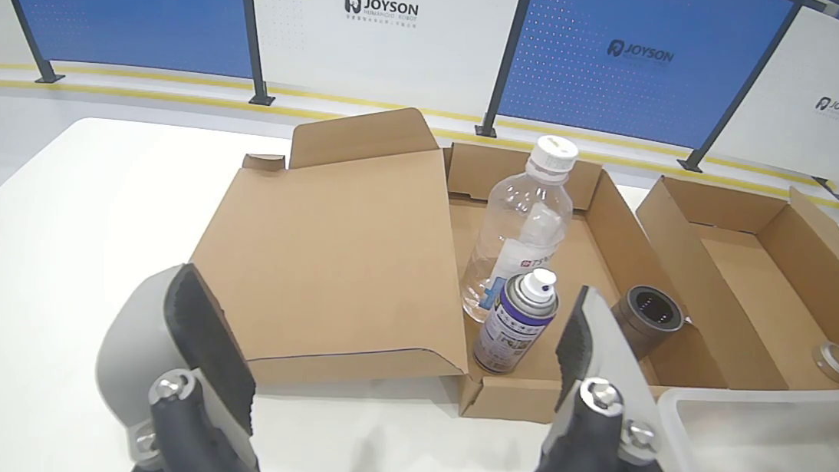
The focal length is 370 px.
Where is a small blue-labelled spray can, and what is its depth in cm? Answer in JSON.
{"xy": [518, 324], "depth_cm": 27.5}
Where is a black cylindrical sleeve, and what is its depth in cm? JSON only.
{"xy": [649, 315], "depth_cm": 32.4}
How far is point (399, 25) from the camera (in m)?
1.991
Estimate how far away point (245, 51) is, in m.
2.142
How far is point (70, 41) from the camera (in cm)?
214.4
